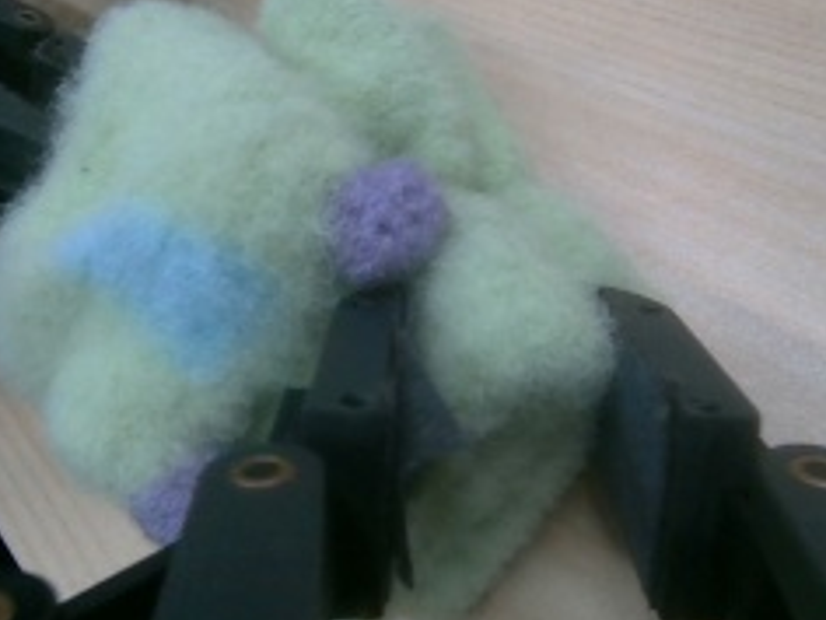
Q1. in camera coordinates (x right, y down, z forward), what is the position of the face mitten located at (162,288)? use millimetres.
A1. (-31, -1, 89)

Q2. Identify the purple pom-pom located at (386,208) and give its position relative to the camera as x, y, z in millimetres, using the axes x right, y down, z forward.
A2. (-5, -10, 90)

